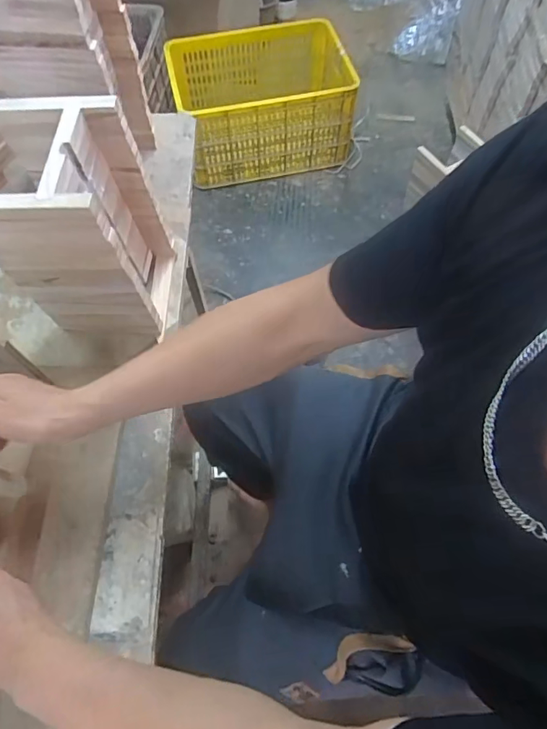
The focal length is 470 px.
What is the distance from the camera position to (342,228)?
5.329 ft

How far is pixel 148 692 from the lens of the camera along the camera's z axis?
13.92 inches

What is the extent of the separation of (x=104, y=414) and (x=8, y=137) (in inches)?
14.20

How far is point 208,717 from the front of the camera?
0.336 meters

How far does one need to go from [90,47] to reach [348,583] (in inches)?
29.30

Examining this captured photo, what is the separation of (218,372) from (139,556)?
0.273 meters

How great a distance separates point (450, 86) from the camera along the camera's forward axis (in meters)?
1.796

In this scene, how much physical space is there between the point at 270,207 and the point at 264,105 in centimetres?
31.7

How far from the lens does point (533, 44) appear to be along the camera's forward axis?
1185mm

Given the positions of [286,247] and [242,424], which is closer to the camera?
[242,424]

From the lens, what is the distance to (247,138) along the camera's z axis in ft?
5.173

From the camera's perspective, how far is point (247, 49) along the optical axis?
1.619m

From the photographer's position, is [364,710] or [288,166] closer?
[364,710]

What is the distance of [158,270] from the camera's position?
29.71 inches

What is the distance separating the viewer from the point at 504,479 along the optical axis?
244mm

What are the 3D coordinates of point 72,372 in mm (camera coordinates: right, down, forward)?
(-292, 12, 678)

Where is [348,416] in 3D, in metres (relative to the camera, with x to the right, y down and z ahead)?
(0.109, 0.076, 0.686)

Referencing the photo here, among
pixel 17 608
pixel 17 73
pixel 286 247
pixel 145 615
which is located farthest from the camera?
pixel 286 247

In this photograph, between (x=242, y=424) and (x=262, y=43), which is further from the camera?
(x=262, y=43)

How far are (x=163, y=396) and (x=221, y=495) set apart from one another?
2.721 feet

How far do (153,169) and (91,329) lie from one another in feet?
1.155

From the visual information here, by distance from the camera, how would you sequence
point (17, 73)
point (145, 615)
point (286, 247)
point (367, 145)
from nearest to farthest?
point (145, 615)
point (17, 73)
point (286, 247)
point (367, 145)

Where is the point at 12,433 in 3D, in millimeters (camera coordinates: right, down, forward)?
(-244, 64, 436)
